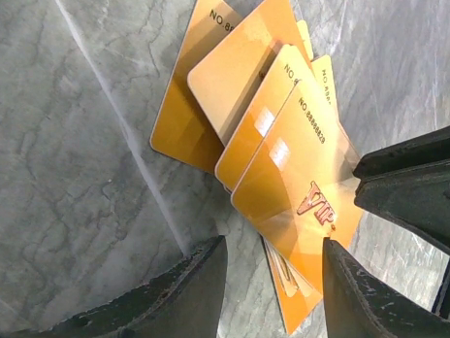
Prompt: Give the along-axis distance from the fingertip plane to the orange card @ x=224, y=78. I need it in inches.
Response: Approx. 1.2 in

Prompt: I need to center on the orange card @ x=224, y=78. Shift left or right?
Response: Left

